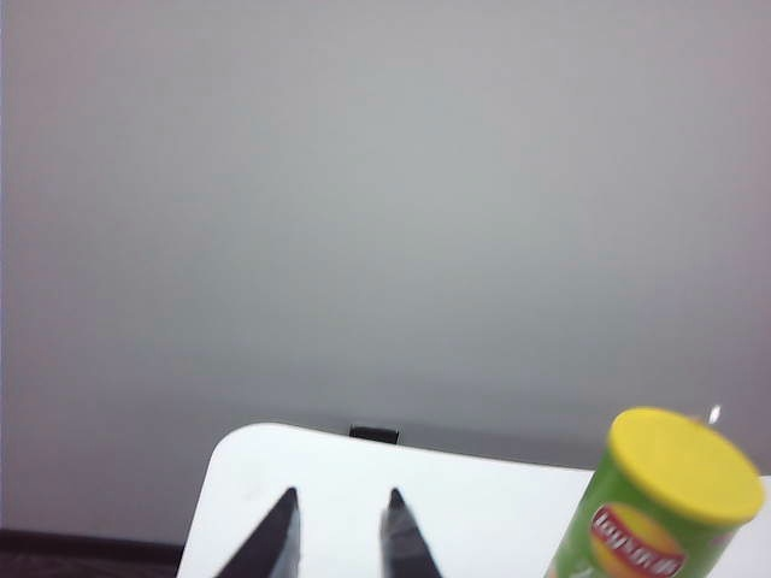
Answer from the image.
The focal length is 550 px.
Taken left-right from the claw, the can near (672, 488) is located 13 centimeters to the right.
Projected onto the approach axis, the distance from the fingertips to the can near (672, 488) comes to 11 centimeters.
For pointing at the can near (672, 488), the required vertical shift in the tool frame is down.
